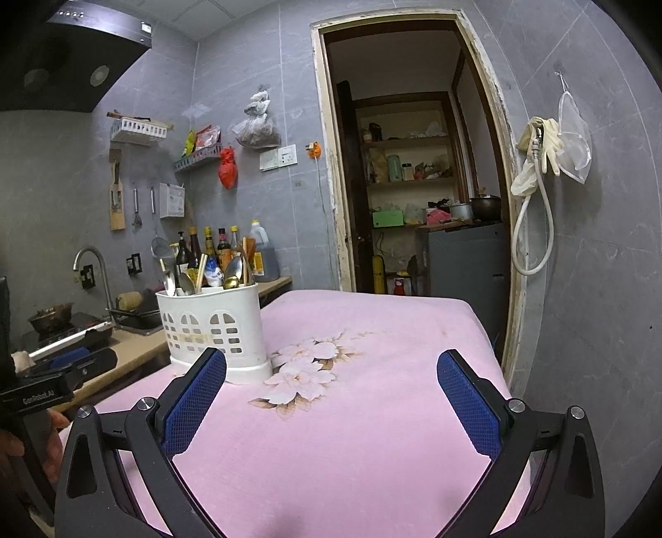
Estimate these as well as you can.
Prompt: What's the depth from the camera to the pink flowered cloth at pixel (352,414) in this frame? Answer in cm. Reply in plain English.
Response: Along the camera's viewing axis, the pink flowered cloth at pixel (352,414) is 24.0 centimeters out.

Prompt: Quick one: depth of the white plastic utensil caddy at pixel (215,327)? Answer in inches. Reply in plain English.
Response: In camera coordinates, the white plastic utensil caddy at pixel (215,327) has a depth of 12.0 inches.

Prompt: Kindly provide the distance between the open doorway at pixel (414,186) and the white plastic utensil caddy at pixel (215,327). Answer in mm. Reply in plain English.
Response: The estimated distance from the white plastic utensil caddy at pixel (215,327) to the open doorway at pixel (414,186) is 2163 millimeters.

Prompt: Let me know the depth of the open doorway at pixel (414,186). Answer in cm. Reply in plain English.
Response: Seen from the camera, the open doorway at pixel (414,186) lies at a depth of 206.9 centimeters.

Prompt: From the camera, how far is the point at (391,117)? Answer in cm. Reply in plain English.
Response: Seen from the camera, the point at (391,117) lies at a depth of 197.5 centimeters.

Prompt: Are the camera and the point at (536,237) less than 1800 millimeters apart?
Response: yes

